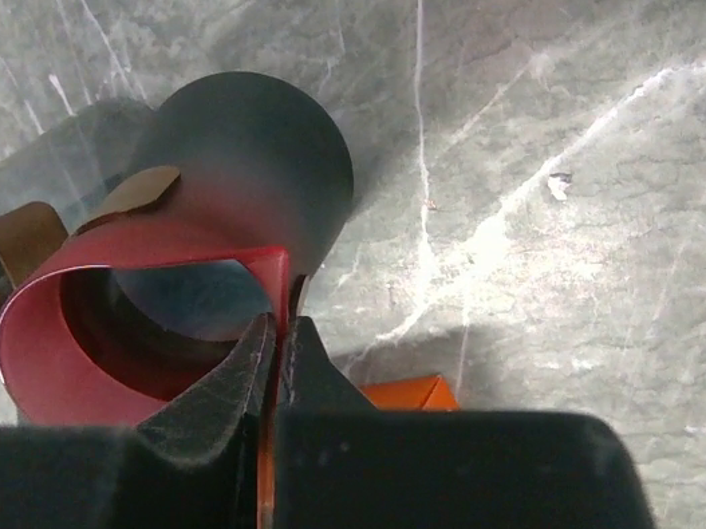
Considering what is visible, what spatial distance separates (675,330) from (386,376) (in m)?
0.130

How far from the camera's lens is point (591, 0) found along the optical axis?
17.3 cm

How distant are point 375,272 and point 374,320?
0.027m

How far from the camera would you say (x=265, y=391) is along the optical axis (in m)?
0.098

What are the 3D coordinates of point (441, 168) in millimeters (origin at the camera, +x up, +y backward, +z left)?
(37, -222, -33)

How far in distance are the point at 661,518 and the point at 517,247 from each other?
130mm

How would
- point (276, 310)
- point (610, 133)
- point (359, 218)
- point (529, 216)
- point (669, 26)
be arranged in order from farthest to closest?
1. point (359, 218)
2. point (529, 216)
3. point (610, 133)
4. point (669, 26)
5. point (276, 310)

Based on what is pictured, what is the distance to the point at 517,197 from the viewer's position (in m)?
0.213

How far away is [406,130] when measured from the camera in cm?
22.2

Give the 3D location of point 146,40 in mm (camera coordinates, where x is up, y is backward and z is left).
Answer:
(107, -267, 98)

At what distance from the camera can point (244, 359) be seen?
107mm

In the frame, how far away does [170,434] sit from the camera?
0.239 feet

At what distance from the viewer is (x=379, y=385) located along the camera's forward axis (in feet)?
0.970

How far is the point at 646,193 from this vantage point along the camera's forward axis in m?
0.191

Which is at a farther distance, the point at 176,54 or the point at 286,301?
the point at 176,54

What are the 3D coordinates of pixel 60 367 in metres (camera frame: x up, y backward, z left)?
(-0.028, -0.155, 0.081)

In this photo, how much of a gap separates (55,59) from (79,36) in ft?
0.098

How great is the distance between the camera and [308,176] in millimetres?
191

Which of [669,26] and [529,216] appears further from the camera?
[529,216]

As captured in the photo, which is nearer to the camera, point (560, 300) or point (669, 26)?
point (669, 26)

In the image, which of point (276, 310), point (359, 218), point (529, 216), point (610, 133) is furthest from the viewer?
point (359, 218)

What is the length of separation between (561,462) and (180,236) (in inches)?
4.66

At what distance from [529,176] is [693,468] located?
0.128m
